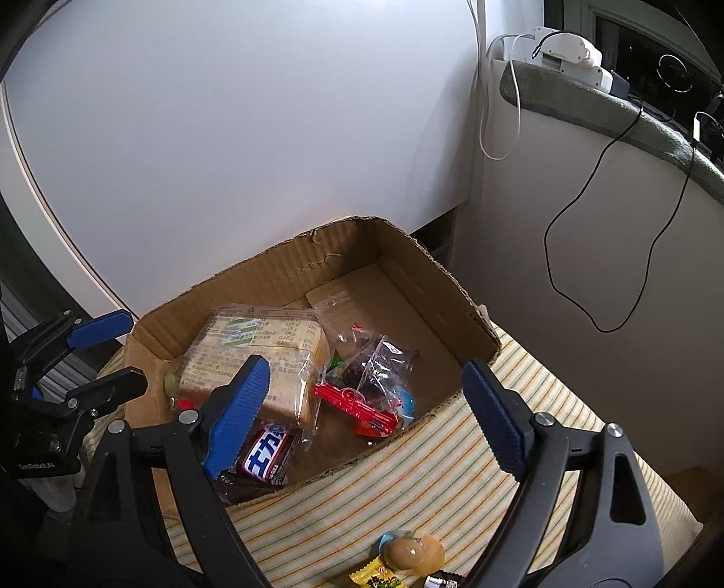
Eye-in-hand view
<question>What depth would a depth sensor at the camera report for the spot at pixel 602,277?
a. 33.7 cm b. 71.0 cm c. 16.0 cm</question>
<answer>a. 33.7 cm</answer>
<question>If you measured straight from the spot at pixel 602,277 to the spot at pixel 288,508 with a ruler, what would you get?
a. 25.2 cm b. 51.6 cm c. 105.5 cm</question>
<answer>b. 51.6 cm</answer>
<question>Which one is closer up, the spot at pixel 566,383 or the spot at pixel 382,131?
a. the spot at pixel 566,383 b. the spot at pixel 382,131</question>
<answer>b. the spot at pixel 382,131</answer>
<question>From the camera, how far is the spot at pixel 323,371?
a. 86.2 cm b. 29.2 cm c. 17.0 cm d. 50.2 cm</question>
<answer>c. 17.0 cm</answer>
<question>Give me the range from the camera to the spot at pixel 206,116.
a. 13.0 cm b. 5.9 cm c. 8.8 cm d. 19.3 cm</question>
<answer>d. 19.3 cm</answer>
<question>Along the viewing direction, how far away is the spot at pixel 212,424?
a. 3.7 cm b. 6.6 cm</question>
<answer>b. 6.6 cm</answer>
